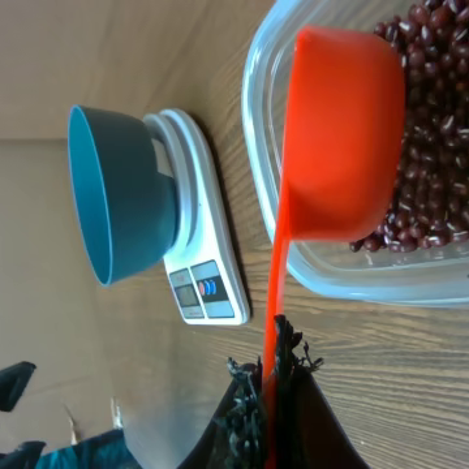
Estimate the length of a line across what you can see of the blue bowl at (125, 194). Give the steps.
True span ~ 13.9 cm
Edges: (108, 111), (140, 271)
Span in the image = sqrt((140 - 108)**2 + (271 - 111)**2) = 163 px
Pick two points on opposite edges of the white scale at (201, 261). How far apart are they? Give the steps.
True span ~ 20.6 cm
Edges: (164, 111), (216, 323)
Span in the image = sqrt((216 - 164)**2 + (323 - 111)**2) = 218 px
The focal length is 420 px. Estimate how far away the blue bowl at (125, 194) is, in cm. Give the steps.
Distance from the camera = focal length * true span / span in the image = 420 * 13.9 / 163 = 35.8 cm
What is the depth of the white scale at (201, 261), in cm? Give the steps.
Distance from the camera = focal length * true span / span in the image = 420 * 20.6 / 218 = 39.7 cm
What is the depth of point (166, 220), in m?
0.366
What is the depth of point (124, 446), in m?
1.104
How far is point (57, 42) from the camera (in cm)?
66.5
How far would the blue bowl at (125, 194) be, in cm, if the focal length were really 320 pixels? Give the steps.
Distance from the camera = focal length * true span / span in the image = 320 * 13.9 / 163 = 27.3 cm
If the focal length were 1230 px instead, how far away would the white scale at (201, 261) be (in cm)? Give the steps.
Distance from the camera = focal length * true span / span in the image = 1230 * 20.6 / 218 = 116.2 cm
